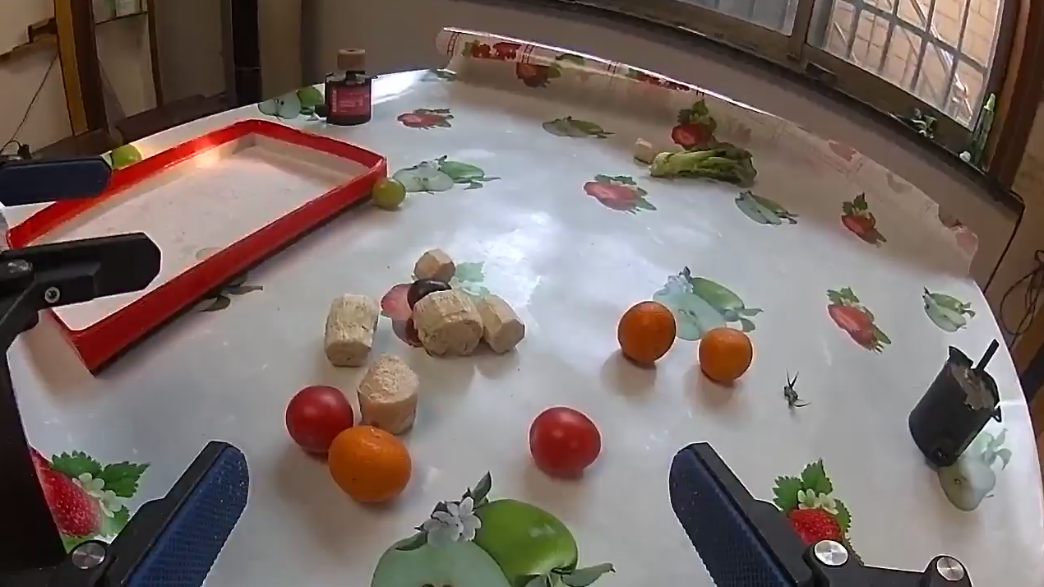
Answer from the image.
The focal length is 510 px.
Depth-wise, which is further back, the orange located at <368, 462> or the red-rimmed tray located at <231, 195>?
red-rimmed tray
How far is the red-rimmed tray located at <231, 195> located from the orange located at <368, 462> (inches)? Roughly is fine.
12
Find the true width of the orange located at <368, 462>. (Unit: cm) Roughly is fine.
4
